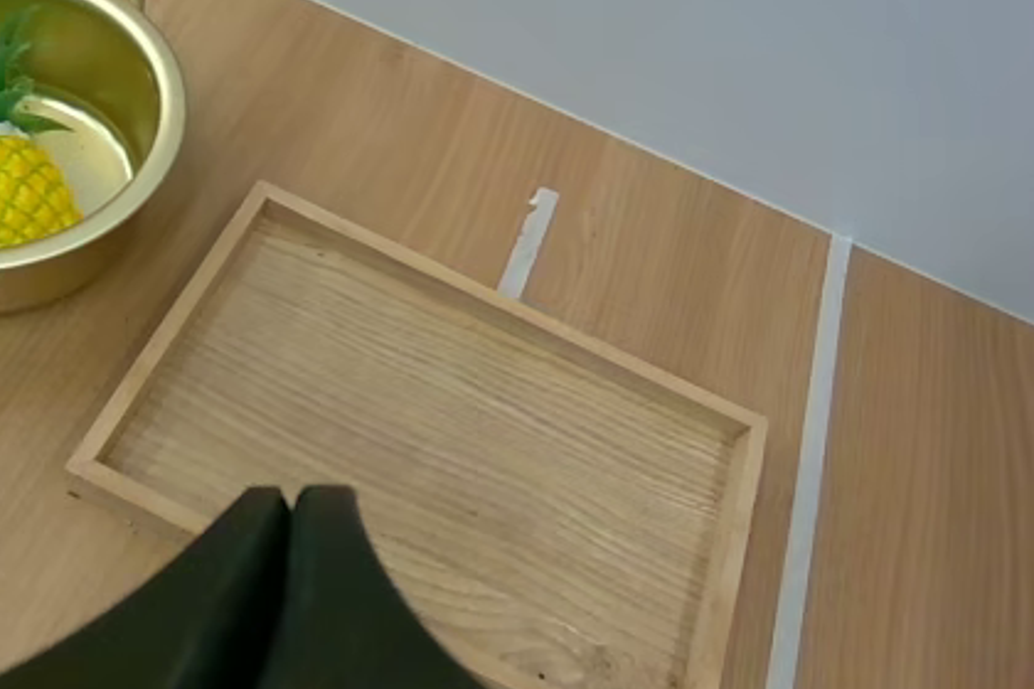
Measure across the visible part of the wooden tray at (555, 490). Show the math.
Physical size: about 26.1 cm
Edge pixels: (163, 320), (732, 612)
Size in the image = sqrt((732 - 163)^2 + (612 - 320)^2) = 640 px
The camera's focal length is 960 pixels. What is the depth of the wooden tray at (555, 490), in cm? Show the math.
Distance from the camera = focal length * physical size / size in the image = 960 * 26.1 / 640 = 39.1 cm
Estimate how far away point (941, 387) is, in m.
0.493
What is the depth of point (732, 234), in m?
0.519
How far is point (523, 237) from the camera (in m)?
0.489
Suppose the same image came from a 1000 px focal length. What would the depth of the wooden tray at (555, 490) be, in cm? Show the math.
Distance from the camera = focal length * physical size / size in the image = 1000 * 26.1 / 640 = 40.8 cm
